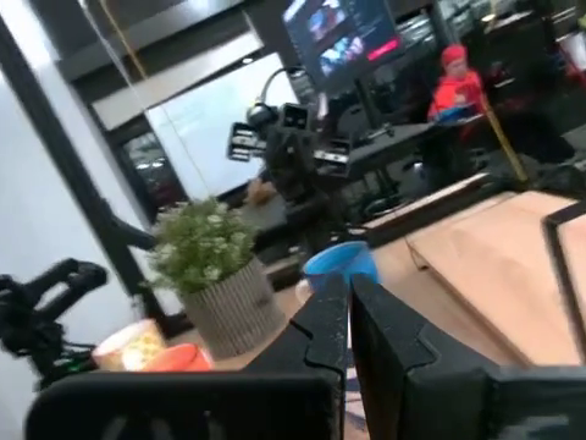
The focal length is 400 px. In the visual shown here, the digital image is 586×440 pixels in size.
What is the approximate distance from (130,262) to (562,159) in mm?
2898

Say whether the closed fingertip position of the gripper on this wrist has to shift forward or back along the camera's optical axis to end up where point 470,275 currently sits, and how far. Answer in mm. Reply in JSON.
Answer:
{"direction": "forward", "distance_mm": 317}

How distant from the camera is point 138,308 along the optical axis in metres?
0.763

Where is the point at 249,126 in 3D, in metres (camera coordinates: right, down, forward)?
(-0.064, -0.140, 0.598)

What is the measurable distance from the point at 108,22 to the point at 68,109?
681 millimetres

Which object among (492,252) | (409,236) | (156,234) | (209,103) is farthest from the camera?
(209,103)

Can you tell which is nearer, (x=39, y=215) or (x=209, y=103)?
(x=39, y=215)

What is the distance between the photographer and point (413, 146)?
1.051 metres

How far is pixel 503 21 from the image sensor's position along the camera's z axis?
231.9 centimetres

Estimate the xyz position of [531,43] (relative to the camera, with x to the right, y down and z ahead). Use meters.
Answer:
(1.466, -1.084, 2.345)

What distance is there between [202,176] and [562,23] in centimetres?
260.4

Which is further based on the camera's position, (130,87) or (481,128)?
(130,87)

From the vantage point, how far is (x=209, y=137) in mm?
3008

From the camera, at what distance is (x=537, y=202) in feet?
1.723

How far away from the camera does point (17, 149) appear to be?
2.505m

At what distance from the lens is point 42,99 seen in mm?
657

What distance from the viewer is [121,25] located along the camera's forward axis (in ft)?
9.487

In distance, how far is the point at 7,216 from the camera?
238.8 cm

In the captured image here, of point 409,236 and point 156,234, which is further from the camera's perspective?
point 409,236

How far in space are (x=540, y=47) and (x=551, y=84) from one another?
0.245m

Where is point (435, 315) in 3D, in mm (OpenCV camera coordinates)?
(170, 114, 463)

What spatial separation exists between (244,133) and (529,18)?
252.8 cm

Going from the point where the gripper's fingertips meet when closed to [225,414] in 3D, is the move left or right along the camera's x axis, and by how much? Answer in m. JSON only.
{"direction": "left", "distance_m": 0.022}

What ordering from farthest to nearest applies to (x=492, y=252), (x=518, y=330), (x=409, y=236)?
(x=409, y=236) → (x=492, y=252) → (x=518, y=330)

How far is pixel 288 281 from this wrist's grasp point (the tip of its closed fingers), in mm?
684

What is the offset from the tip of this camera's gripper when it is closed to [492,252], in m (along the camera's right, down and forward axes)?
(0.219, 0.019, 0.346)

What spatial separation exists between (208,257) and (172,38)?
9.271 ft
